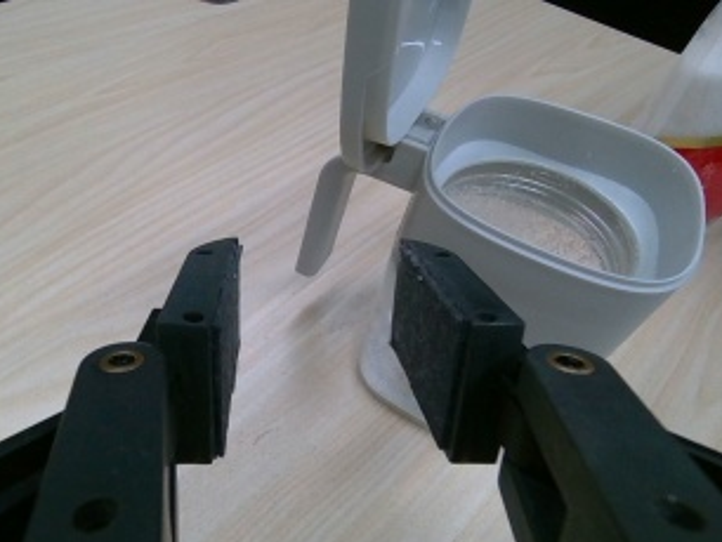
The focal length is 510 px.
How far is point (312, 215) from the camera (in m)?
0.195
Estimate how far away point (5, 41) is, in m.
0.376
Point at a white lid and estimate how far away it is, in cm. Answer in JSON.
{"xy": [383, 102], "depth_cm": 12.2}
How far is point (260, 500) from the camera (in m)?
0.183
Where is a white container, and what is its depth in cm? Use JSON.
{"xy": [558, 196], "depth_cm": 17.8}
